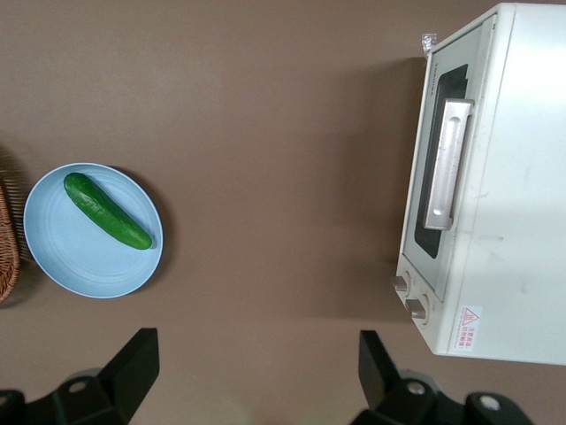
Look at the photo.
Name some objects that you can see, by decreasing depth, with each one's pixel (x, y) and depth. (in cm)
light blue plate: [72, 250], 56.6 cm
brown wicker basket: [10, 265], 55.6 cm
green cucumber: [87, 196], 51.0 cm
white toaster oven: [481, 271], 35.2 cm

